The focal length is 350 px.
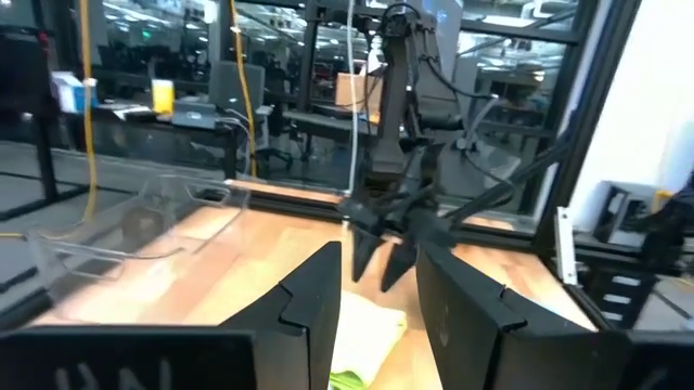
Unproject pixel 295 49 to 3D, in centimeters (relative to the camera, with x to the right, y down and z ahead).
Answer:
(-53.7, -146.7, 342.8)

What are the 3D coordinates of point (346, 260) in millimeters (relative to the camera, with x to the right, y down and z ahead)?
(-7, 109, 619)

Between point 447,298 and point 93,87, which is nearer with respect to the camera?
point 447,298

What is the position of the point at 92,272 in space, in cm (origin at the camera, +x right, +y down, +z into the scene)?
(-27.4, 7.8, 37.0)

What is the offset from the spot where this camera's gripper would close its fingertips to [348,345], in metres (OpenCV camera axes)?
(-0.012, 0.156, 0.309)

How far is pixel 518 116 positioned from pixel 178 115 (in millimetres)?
3122

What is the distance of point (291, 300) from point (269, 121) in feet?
11.644

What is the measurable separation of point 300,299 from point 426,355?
40.0 cm

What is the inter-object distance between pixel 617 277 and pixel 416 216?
0.552 m

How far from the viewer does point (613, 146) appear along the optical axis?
2.973 meters

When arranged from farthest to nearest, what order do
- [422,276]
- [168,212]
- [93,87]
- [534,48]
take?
[534,48], [93,87], [168,212], [422,276]

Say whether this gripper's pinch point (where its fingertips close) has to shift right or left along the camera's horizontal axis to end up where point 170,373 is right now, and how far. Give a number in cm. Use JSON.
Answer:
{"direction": "left", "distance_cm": 2.8}

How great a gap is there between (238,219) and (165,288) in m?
0.171

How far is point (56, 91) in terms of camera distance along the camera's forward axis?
2061mm

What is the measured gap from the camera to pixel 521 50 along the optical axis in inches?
132.86

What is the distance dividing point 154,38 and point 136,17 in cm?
24.8

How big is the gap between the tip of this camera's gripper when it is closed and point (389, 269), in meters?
0.407

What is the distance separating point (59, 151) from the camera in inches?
138.64

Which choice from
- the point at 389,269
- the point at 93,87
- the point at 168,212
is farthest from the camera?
the point at 93,87

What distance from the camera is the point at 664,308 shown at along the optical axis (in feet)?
7.538

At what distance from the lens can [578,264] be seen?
731mm

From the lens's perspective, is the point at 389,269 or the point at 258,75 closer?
the point at 389,269

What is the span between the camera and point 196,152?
351.4 centimetres

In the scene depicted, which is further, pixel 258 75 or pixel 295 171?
pixel 295 171

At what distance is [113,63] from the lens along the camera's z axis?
11.463 ft

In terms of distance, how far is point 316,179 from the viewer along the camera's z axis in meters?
3.537

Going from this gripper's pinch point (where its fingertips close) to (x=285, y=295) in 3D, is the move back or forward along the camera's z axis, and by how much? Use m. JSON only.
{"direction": "back", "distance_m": 0.040}
